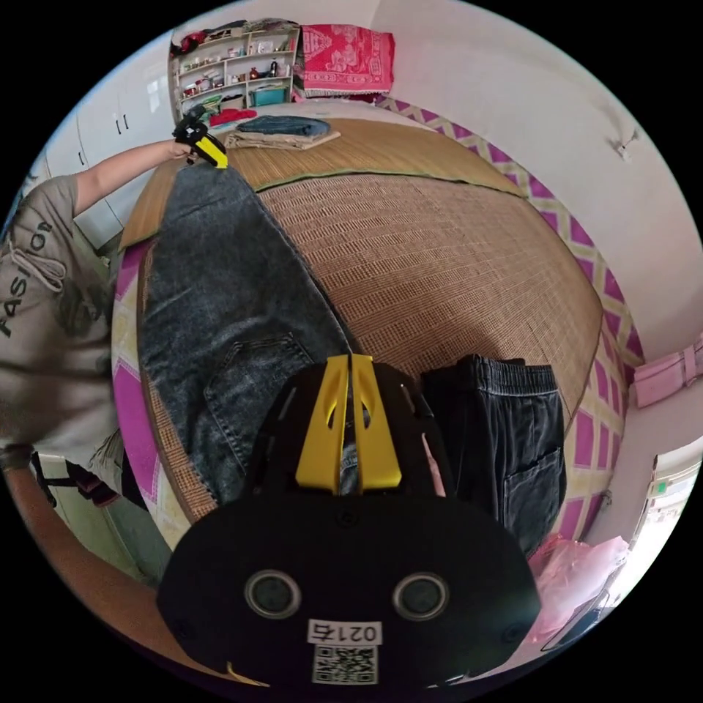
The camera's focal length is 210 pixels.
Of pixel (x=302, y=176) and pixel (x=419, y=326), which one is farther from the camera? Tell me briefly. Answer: Between pixel (x=419, y=326) and pixel (x=302, y=176), the object deeper in the scene is pixel (x=302, y=176).
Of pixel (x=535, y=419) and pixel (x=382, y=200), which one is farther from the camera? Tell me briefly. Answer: Between pixel (x=382, y=200) and pixel (x=535, y=419), the object deeper in the scene is pixel (x=382, y=200).
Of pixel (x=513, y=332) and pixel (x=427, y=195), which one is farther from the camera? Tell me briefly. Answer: Between pixel (x=427, y=195) and pixel (x=513, y=332), the object deeper in the scene is pixel (x=427, y=195).
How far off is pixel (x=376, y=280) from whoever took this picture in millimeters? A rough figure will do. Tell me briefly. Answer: The distance from the camera to pixel (x=376, y=280) is 383 millimeters.
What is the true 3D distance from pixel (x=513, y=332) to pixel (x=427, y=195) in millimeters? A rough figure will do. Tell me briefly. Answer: The 3D distance between pixel (x=513, y=332) and pixel (x=427, y=195) comes to 500 millimeters.
